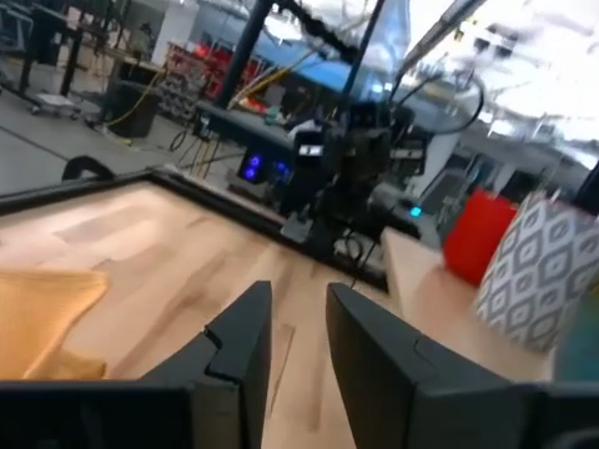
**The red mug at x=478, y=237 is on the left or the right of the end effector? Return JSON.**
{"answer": "right"}

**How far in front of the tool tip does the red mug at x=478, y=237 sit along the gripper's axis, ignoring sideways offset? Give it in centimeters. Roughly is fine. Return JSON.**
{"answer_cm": 33}

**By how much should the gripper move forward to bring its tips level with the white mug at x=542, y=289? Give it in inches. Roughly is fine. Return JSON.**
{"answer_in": 7}

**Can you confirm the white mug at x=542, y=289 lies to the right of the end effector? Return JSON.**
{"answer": true}

